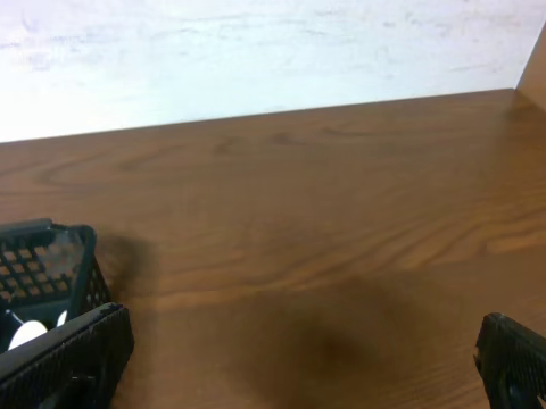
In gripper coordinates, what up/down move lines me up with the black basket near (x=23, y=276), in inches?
4.9 down
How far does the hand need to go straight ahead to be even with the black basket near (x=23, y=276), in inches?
7.7
